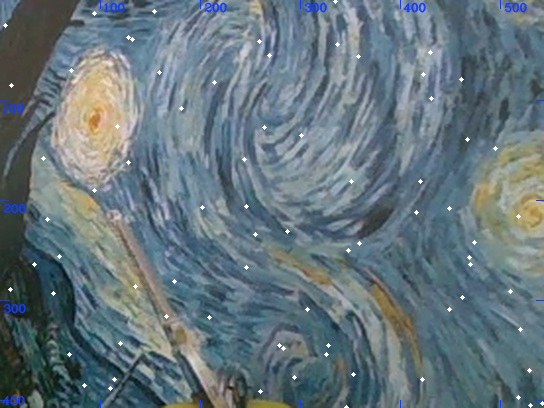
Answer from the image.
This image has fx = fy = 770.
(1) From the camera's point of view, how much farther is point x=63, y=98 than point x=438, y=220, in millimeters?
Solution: 50
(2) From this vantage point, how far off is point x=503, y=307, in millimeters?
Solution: 83
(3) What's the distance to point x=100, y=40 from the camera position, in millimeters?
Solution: 135
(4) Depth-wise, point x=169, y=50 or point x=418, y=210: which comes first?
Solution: point x=418, y=210
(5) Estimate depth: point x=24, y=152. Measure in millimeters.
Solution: 144
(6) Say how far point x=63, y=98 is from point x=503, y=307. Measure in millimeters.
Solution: 89
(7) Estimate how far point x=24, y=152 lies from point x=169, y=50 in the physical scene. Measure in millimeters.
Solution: 40
